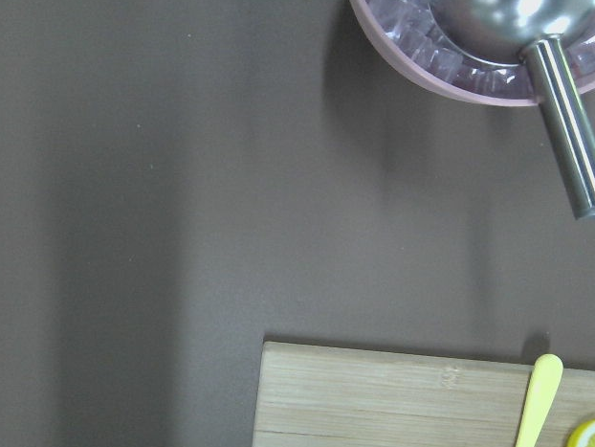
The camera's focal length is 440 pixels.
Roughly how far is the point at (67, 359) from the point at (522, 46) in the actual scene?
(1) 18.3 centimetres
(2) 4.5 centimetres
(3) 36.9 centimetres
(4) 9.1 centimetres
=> (3) 36.9 centimetres
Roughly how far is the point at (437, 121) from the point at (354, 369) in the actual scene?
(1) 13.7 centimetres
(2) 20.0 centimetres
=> (2) 20.0 centimetres
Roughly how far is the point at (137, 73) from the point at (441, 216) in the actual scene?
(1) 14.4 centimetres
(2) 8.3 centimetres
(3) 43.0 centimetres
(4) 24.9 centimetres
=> (4) 24.9 centimetres
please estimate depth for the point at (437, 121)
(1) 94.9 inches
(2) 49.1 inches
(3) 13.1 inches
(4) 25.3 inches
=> (3) 13.1 inches
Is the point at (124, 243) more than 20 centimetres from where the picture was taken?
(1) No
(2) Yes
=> (2) Yes
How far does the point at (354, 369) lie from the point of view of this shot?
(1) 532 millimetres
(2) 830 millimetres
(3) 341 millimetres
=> (3) 341 millimetres
